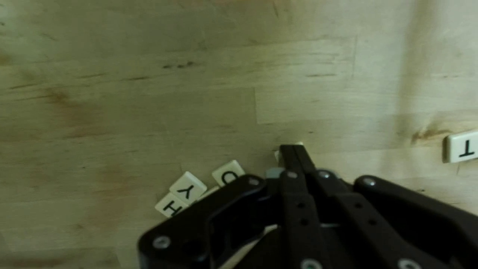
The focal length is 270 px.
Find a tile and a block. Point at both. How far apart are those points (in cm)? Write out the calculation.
Tile: at (170, 206), depth ~ 18.7 cm
Block: at (188, 188), depth ~ 18.1 cm
Offset in the image plane ~ 1.9 cm
Depth offset = 18.7 - 18.1 = 0.6 cm
Total distance = sqrt(offset in the image plane**2 + depth offset**2) = sqrt(1.9**2 + 0.6**2) = 2.0 cm
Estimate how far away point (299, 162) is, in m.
0.14
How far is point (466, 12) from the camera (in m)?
0.14
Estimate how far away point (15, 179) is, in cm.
18.4
